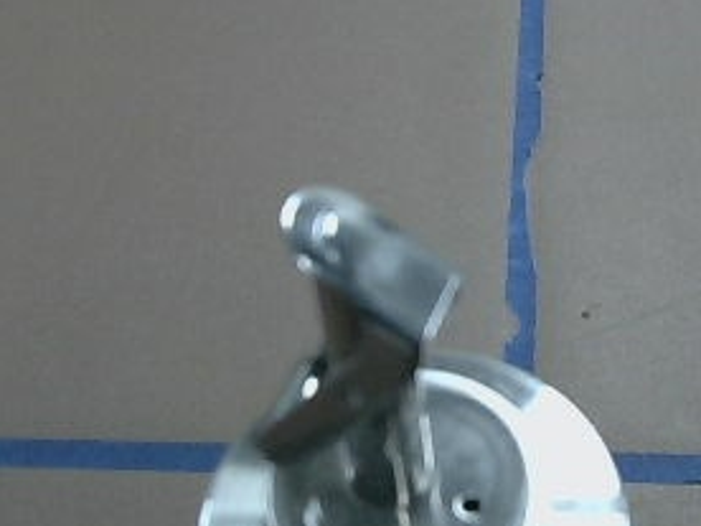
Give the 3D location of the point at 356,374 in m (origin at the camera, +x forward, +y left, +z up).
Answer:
(0.118, -0.001, -0.011)

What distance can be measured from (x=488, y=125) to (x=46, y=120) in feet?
0.540

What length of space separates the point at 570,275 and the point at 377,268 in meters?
0.280

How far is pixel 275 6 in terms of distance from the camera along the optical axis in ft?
1.625

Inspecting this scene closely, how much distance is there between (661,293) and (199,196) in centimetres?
16.4

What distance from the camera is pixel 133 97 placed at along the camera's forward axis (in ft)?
1.516

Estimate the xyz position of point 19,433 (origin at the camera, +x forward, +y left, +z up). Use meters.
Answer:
(0.359, 0.098, -0.051)

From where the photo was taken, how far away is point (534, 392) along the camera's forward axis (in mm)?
146

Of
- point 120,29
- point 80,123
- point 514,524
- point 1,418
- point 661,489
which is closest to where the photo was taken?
point 514,524

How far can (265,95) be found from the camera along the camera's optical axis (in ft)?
1.498

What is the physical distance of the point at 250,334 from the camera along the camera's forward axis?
0.377m

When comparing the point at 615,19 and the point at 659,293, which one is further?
the point at 615,19

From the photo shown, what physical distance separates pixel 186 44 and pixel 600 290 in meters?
0.204

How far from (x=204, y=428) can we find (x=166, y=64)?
17.7 cm

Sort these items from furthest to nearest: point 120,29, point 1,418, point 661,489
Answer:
point 120,29
point 1,418
point 661,489

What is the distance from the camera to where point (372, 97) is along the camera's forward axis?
45.0 cm

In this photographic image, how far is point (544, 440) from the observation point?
0.140 meters

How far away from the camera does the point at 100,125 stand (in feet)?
1.486

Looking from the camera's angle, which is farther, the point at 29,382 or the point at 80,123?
the point at 80,123

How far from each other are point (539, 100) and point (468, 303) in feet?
0.341

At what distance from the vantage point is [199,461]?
34.6 centimetres

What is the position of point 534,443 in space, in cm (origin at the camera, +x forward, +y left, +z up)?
(13.9, -2.2, -2.2)

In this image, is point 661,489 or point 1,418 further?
point 1,418
